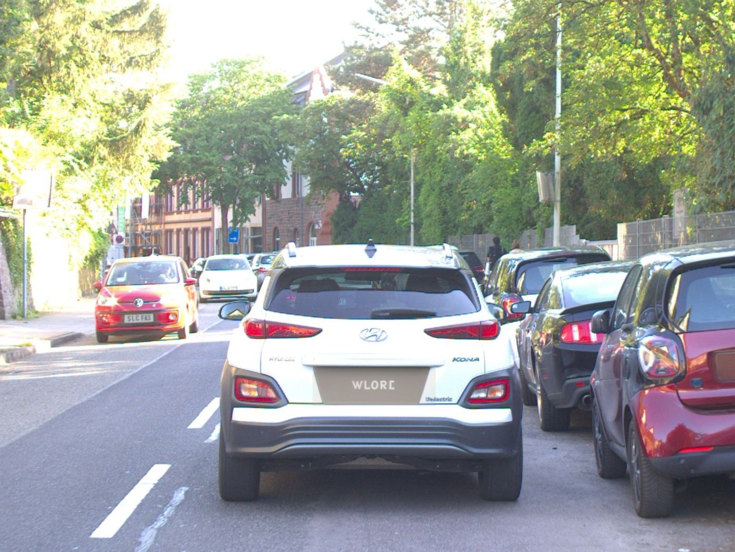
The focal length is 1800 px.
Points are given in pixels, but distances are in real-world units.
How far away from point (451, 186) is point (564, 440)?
53.8 meters

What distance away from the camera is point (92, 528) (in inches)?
388

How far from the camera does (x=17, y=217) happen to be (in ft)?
129

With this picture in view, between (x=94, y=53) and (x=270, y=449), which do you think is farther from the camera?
(x=94, y=53)

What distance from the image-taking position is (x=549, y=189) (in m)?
47.2

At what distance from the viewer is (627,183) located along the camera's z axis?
135 ft

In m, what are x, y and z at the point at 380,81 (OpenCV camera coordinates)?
(0.54, -8.38, 78.21)

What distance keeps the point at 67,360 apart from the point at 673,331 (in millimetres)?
17384

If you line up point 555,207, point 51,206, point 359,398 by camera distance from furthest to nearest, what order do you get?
1. point 555,207
2. point 51,206
3. point 359,398

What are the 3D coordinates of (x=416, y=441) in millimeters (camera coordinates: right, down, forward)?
(270, 901, 9917)

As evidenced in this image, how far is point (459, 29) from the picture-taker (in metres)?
75.7

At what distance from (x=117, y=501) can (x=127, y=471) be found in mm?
1622

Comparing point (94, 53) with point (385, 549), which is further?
point (94, 53)

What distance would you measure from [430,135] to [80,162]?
22705 mm

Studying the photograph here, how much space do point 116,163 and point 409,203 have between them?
31.1 metres

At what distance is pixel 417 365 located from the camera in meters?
9.96

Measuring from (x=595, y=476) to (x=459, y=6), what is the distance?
6401 centimetres

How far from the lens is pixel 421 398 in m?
9.96

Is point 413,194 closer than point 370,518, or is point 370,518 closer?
point 370,518

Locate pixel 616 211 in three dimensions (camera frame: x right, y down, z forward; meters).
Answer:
(5.70, -1.46, 41.28)

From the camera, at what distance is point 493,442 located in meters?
10.0

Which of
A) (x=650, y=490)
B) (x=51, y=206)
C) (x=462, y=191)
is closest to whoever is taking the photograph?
(x=650, y=490)

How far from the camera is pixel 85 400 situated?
61.7 feet
